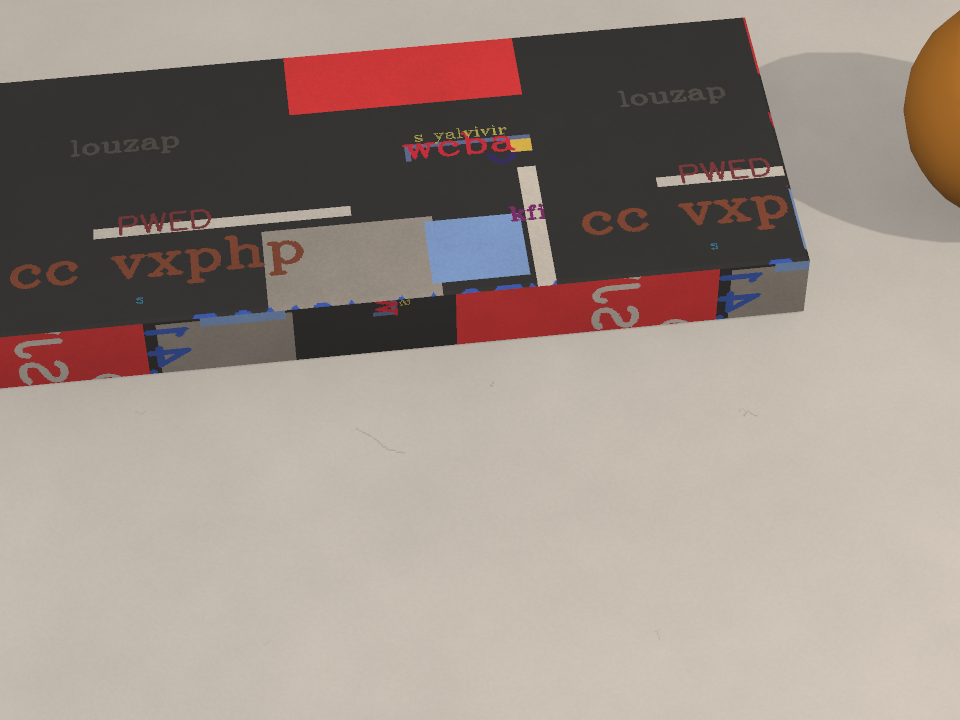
**So how far away from us is the spot at (620,194) in this picture, in meters? No need to be exact.**
The scene depth at the spot at (620,194) is 0.69 metres.

**Checking: how far is the spot at (547,53) from the spot at (620,194), in meters? No need to be exact.**
The distance from the spot at (547,53) to the spot at (620,194) is 0.05 metres.

**Could you estimate how far the spot at (547,53) is from the camera, in meters? No need to be exact.**
The spot at (547,53) appears at a camera distance of 0.72 metres.

**I want to know how far the spot at (436,475) is from the camera. (Unit: meters) No need to be exact.**
Along the camera's viewing axis, the spot at (436,475) is 0.66 metres out.

**What's the camera's distance to the spot at (312,359), in meters? No need to be exact.**
The distance between the lens and the spot at (312,359) is 0.68 metres.

**In this photo, does the spot at (212,549) lie less than 1.2 metres from the point the shot was taken from?**
yes

**How far off is the spot at (256,246) from whoever took this picture, in meters? No need to be exact.**
From the viewpoint of this photo, the spot at (256,246) is 0.68 metres away.

